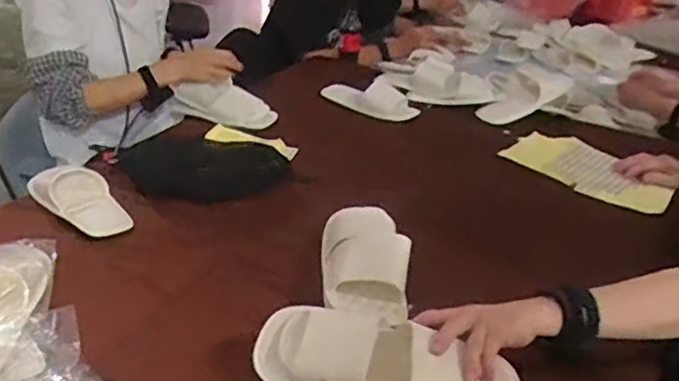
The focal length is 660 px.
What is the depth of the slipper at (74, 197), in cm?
106.3
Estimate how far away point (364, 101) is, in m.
1.506
